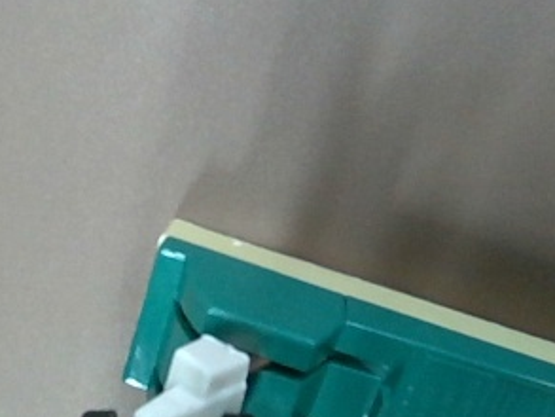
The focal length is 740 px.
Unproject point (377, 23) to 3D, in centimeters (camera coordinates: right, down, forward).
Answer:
(2.5, -4.8, 19.3)

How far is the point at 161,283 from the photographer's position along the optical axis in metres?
0.19

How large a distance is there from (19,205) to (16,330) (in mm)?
42

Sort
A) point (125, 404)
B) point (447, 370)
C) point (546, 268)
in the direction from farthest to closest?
point (125, 404), point (546, 268), point (447, 370)

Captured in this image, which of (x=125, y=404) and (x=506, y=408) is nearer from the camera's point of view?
(x=506, y=408)

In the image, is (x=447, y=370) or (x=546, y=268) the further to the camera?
(x=546, y=268)

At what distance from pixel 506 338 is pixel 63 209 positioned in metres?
0.13

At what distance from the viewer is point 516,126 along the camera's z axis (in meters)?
0.20

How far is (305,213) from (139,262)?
52 mm

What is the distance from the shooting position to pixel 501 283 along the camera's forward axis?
21.1cm

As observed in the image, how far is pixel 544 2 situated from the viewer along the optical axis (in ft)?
0.62

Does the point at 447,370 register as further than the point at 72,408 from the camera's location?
No

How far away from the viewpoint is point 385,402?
189mm

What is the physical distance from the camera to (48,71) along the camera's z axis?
7.98 inches

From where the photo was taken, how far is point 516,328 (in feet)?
0.70

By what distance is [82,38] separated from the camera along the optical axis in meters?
0.20

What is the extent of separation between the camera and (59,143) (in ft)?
0.69

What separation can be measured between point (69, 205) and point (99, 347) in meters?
0.05

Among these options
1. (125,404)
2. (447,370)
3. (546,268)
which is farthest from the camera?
(125,404)

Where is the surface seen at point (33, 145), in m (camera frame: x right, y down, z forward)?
(-0.072, -0.019, 0.210)

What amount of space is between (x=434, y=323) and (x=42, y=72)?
0.422ft

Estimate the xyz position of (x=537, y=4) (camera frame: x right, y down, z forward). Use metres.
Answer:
(0.064, -0.051, 0.189)

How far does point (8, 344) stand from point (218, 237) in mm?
81
